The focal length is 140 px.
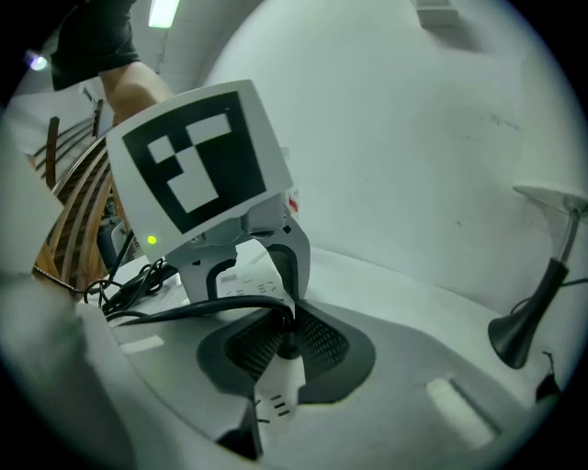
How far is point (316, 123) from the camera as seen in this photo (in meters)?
0.286

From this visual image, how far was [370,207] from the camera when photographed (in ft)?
0.842

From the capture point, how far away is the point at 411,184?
19.2 centimetres

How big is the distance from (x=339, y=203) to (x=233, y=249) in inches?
10.18

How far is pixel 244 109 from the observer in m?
0.060

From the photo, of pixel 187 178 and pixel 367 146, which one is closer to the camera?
pixel 187 178

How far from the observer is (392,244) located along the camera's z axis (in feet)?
0.788

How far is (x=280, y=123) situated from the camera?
1.184 feet

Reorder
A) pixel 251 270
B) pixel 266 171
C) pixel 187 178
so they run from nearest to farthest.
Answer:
pixel 187 178 < pixel 266 171 < pixel 251 270

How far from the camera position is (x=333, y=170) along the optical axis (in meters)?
0.294

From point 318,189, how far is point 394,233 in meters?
0.201

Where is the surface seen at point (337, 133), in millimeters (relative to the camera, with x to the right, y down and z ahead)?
(99, -220, 260)

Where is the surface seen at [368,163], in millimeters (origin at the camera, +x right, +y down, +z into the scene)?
(150, -137, 236)

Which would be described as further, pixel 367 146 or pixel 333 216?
pixel 333 216

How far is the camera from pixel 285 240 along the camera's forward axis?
0.138m

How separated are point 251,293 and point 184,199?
0.142 metres

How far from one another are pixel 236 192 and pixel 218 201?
0.012 m
